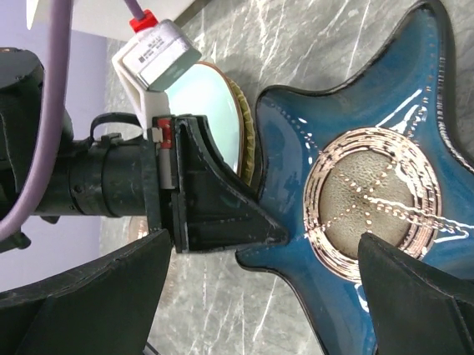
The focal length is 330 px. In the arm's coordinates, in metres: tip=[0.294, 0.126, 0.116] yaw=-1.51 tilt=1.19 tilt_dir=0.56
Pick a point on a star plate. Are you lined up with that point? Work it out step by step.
Star plate: pixel (375, 192)
Going straight down, the gripper lands at: (390, 234)
Offset right in the picture ≈ -0.003 m
Offset up in the picture ≈ 0.027 m
Picture right, in the arm's axes = (cos(yaw), sin(yaw)) = (cos(-1.51), sin(-1.51)) = (0.061, -0.998)
Picture up, in the arm's axes = (-sin(yaw), cos(yaw)) = (0.998, 0.061)
Move = offset right * picture right + offset up * picture up = -0.003 * (0.061, -0.998) + 0.027 * (0.998, 0.061) = (0.027, 0.005) m
Target = tip + move = (0.294, 0.126) + (0.027, 0.005) = (0.321, 0.131) m
Length of the move = sqrt(0.027^2 + 0.005^2) = 0.027 m
Lined up (within 0.02 m)? 0.027 >= 0.02, so no
